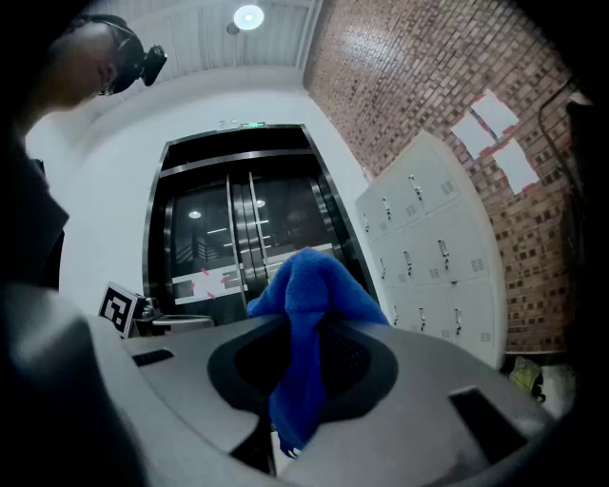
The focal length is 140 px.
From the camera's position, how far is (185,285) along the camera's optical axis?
109.5 cm

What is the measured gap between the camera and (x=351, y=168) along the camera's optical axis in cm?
172.4

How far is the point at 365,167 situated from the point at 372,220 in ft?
2.99

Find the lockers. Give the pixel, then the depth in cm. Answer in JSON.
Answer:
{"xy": [429, 256], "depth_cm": 78.5}

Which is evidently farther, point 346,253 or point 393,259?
point 346,253

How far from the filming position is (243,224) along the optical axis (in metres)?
1.36

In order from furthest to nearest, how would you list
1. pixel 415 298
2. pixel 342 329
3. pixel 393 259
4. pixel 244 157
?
pixel 244 157 → pixel 393 259 → pixel 415 298 → pixel 342 329

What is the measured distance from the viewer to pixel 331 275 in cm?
9.7

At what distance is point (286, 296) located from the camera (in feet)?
0.32

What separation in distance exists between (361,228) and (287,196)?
89.1 centimetres

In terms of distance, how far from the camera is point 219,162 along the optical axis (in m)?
1.33

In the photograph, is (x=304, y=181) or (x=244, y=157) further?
(x=304, y=181)

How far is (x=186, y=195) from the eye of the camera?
133.8 centimetres

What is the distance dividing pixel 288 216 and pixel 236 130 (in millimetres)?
1392

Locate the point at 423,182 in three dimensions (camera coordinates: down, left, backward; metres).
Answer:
(-0.382, -0.754, -0.724)

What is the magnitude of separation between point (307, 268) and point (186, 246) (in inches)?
63.74

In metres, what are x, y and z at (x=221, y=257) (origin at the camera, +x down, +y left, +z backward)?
(0.143, 0.789, -1.233)

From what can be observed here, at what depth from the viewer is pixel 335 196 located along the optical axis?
145.8 centimetres
